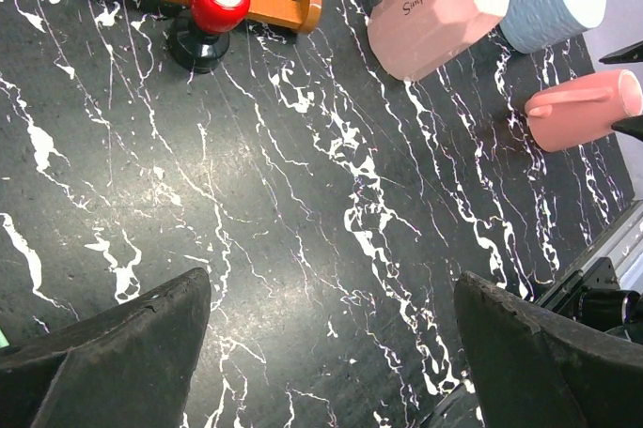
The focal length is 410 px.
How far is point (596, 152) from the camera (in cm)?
61.1
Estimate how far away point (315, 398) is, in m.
0.331
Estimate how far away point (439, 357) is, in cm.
40.6
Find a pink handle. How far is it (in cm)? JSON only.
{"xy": [598, 94], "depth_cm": 44.8}
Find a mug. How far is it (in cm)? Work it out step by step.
Position in the image: (572, 112)
Edge pixels: (575, 78), (596, 139)
Apparent size = √((596 - 575)² + (139 - 78)²) = 65 px
Physical size ≈ 7.6 cm
Depth = focal length · physical size / apparent size = 410 · 7.6 / 65 = 47.9 cm
